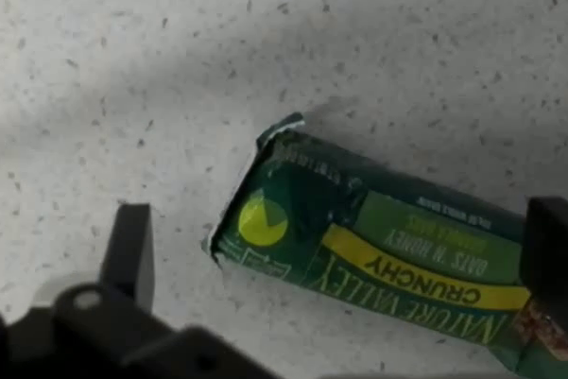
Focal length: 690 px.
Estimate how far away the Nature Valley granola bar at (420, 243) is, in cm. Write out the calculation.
True size ≈ 4.1 cm
Edge pixels: (392, 317), (443, 186)
Size in pixels = √((443 - 392)² + (317 - 186)²) = 141 px
Distance = focal length × true size / size in pixels = 690 × 4.1 / 141 = 20.1 cm
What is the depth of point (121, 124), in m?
0.20
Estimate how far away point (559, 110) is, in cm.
20.8
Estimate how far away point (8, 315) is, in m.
0.22
